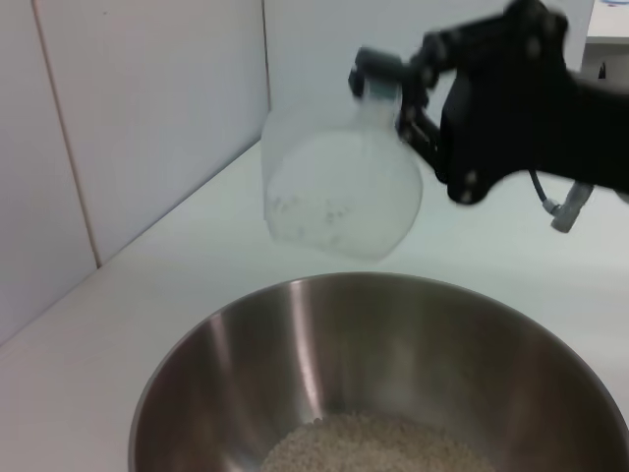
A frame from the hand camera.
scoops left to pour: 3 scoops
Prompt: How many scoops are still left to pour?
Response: 3 scoops

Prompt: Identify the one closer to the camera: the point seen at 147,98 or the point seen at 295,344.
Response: the point seen at 295,344

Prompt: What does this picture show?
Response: A black gripper holds a clear cup above a shiny metal pot with pale grains in the bottom, on a white surface.

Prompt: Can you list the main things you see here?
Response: metal pot, rice-like grains, clear cup, black gripper, white table

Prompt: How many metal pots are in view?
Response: There is one metal pot.

